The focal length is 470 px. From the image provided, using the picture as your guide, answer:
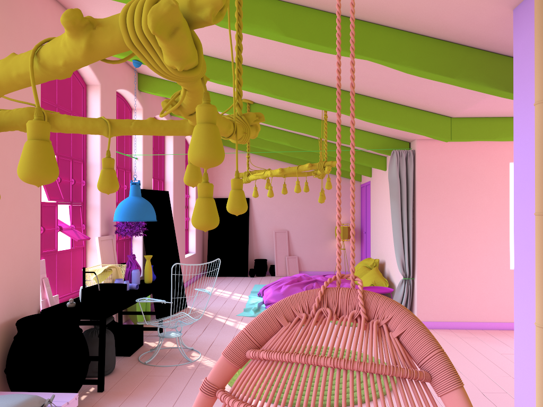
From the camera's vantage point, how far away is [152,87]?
782 cm

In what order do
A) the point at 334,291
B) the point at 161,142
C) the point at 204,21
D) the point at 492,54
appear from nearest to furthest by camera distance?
the point at 204,21 → the point at 334,291 → the point at 492,54 → the point at 161,142

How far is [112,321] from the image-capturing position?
5.89m

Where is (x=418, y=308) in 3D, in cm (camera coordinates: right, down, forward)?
(227, 154, 727)

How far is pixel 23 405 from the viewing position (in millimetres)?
3246

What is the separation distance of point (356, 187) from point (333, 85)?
7975 millimetres

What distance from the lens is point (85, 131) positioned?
7.40 feet

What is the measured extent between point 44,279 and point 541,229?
4.88 meters

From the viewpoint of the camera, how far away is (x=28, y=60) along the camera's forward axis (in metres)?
1.29

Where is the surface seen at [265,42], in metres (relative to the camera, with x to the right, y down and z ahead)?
(-0.06, -1.67, 4.73)

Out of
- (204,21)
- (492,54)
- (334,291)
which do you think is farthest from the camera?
(492,54)

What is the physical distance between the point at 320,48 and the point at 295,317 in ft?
9.59

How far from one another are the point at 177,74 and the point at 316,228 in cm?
1232

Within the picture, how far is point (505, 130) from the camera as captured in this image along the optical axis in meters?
5.56

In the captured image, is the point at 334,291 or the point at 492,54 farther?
the point at 492,54

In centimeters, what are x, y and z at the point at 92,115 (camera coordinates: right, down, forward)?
(-241, -126, 635)

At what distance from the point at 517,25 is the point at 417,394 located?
8.76ft

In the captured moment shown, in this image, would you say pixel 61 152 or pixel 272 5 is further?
pixel 61 152

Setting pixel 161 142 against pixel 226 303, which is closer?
pixel 226 303

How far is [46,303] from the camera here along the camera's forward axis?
204 inches

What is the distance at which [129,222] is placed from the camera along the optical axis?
21.4ft

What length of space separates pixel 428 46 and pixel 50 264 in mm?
4595

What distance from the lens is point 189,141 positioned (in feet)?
40.3
